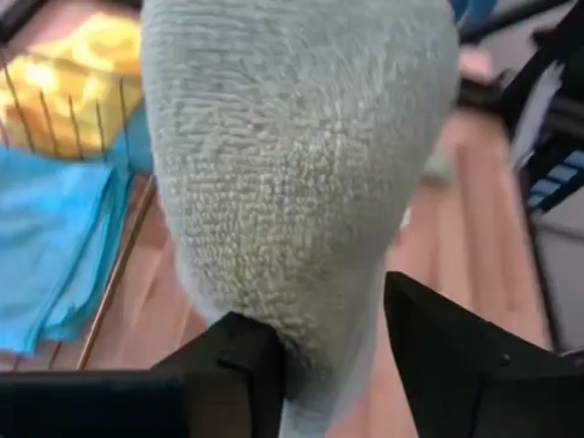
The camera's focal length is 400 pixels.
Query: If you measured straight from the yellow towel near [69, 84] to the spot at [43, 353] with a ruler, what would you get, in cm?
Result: 27.4 cm
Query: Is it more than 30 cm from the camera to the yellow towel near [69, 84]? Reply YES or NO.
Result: YES
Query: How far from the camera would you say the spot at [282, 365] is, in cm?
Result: 8.4 cm
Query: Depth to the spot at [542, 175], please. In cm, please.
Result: 73.1 cm
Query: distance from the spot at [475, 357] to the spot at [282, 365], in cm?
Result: 4.0 cm
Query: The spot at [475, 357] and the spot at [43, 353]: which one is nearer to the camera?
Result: The spot at [475, 357]
